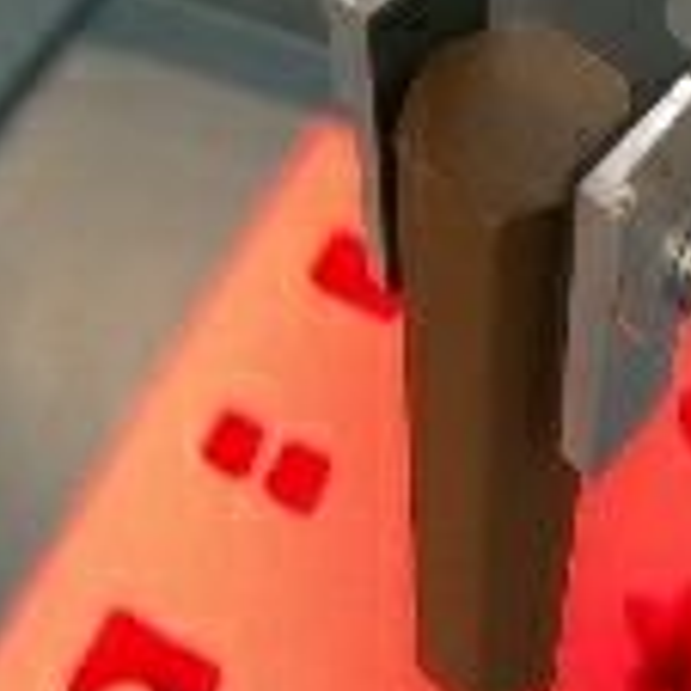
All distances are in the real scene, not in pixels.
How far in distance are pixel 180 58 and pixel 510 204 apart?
409 mm

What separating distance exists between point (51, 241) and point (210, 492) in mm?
178

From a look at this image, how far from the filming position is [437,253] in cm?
13.5

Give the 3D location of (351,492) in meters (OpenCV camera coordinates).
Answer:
(0.002, 0.036, 0.307)

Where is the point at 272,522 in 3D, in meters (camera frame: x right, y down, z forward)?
(-0.023, 0.043, 0.305)

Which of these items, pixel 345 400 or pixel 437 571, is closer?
pixel 437 571

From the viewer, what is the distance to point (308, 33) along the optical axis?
0.51 metres

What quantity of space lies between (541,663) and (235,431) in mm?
163

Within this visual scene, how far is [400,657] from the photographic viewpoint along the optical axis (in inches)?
10.87

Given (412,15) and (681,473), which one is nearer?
(412,15)

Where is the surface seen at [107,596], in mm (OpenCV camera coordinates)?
(-72, 58, 297)

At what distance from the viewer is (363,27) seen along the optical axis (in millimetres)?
136

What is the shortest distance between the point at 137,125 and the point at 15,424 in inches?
5.44

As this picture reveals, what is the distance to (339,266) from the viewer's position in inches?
14.43

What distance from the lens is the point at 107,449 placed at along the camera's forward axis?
0.39 meters

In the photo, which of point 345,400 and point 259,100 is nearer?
point 345,400

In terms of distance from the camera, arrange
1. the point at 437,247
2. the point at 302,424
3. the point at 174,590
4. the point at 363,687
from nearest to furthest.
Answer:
the point at 437,247, the point at 363,687, the point at 174,590, the point at 302,424

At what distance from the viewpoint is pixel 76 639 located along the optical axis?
291mm

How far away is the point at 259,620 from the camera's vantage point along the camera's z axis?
28.7cm

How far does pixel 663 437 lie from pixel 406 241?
194mm

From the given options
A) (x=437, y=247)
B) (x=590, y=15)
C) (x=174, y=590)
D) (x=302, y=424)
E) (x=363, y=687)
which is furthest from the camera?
(x=590, y=15)

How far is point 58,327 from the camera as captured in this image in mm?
426

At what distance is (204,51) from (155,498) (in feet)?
0.81
